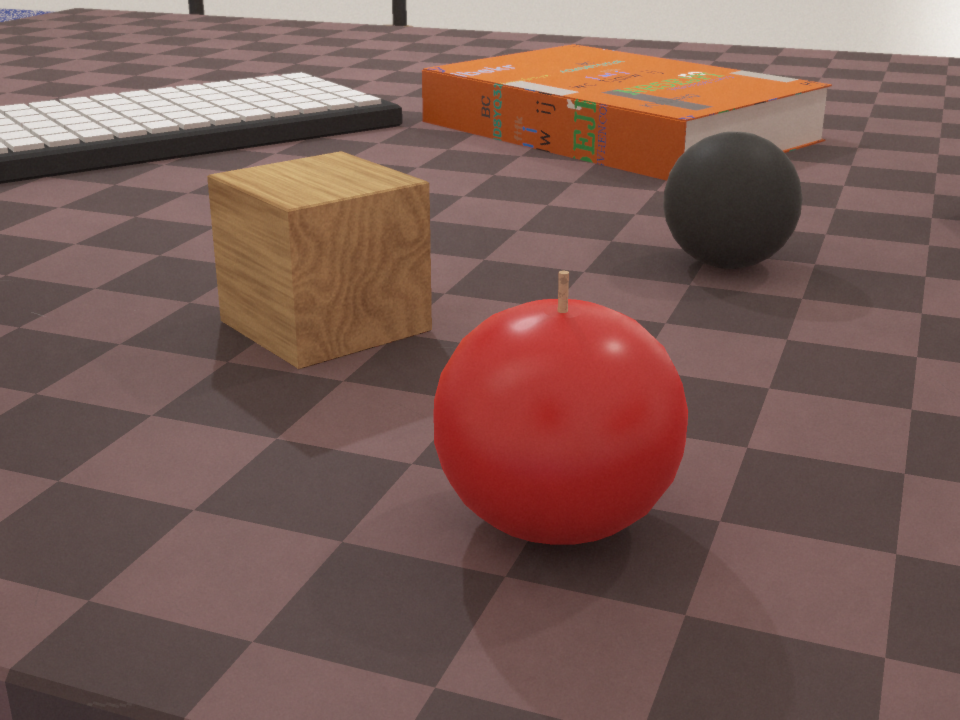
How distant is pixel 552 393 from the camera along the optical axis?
0.275 meters

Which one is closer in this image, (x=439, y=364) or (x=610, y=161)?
(x=439, y=364)

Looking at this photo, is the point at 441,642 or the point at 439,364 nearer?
the point at 441,642

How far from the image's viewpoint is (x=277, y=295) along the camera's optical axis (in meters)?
0.406

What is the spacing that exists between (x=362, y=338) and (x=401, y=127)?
358 mm

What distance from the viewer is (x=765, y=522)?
31.7cm

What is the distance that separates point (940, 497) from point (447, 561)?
0.139 m

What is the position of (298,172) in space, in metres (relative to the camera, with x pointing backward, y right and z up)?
(-0.428, -0.065, 0.067)

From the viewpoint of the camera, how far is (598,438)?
274 millimetres

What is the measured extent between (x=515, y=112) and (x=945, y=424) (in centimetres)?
39.1

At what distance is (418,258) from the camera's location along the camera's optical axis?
425 mm

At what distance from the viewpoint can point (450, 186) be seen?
624mm

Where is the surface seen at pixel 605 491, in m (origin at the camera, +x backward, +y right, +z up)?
(-0.279, 0.029, -0.031)

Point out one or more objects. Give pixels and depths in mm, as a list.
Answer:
- book (618, 105): 648 mm
- block (322, 255): 399 mm

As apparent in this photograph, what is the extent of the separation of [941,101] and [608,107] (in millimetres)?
309

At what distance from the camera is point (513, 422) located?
27.6cm

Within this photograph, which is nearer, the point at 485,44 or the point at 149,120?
the point at 149,120

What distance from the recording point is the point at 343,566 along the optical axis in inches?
11.73
